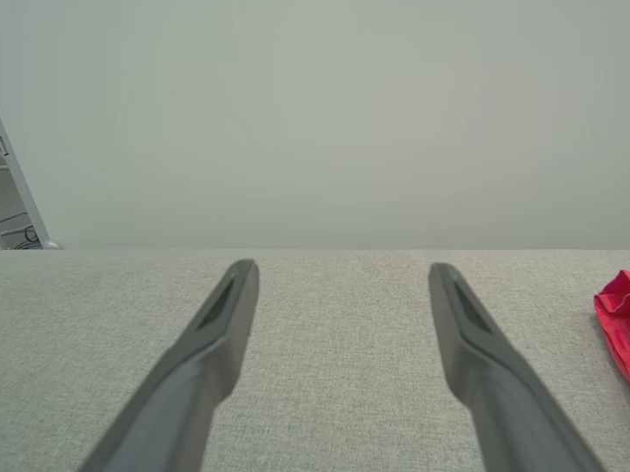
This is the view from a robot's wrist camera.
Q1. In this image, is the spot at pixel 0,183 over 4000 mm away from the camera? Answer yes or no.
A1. No.

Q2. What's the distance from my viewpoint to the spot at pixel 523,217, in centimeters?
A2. About 65.0 cm.

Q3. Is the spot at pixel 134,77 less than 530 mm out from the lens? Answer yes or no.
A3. No.

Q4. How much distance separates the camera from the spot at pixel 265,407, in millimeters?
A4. About 275 mm.

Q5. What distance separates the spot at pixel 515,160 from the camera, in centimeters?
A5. About 61.3 cm.

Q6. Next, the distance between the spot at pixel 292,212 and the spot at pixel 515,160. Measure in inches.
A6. About 14.0 in.

